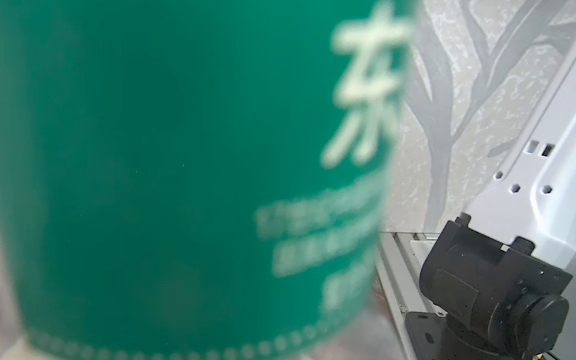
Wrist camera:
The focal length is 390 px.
Is the spot at (538, 287) at less than 70 centimetres from the camera? Reply YES or NO. -> YES
Looking at this photo, what's the depth of the spot at (557, 344)? -> 47.4 centimetres
So how far away from us is the spot at (471, 218) in this picture? -> 35.4 centimetres
Would you say the spot at (402, 131) sits under 90 centimetres away from the camera? Reply YES or NO. -> YES
What is the depth value of the spot at (572, 132)? -> 32.8 centimetres
So how far away from us is the spot at (524, 55) in this picture? -> 63.2 centimetres
How far is the spot at (491, 209) from where the picture was taken? -> 34.5 centimetres
Calculate the distance from the spot at (538, 287) to the spot at (471, 218). -> 6.3 centimetres
